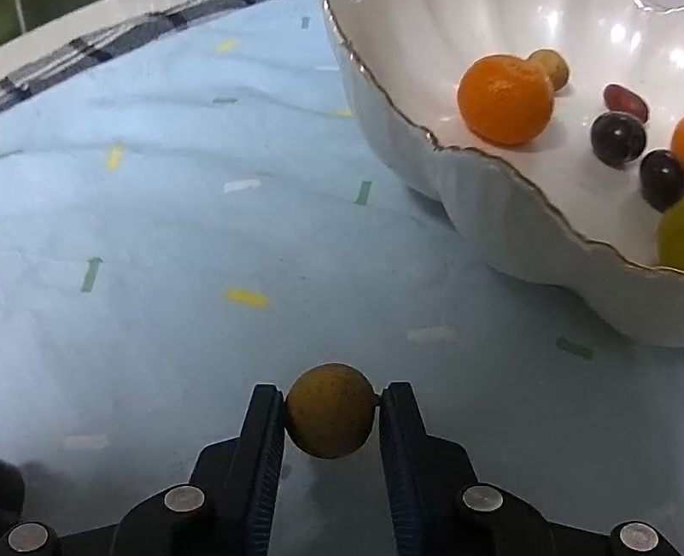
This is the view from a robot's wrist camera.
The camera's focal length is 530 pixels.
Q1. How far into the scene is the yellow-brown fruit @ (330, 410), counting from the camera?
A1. The depth is 11.6 cm.

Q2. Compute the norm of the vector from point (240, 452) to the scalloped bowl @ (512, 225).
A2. ~8.7 cm

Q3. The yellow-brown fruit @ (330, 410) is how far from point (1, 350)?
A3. It's about 12.0 cm.

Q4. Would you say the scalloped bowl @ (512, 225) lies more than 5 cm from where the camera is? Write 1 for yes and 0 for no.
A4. 1

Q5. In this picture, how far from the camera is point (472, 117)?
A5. 22.5 cm from the camera.

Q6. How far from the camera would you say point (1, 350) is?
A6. Maybe 15.3 cm.

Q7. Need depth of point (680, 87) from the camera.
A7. Somewhere near 26.2 cm.

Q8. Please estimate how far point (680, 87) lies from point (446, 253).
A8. About 21.3 cm, straight-line.

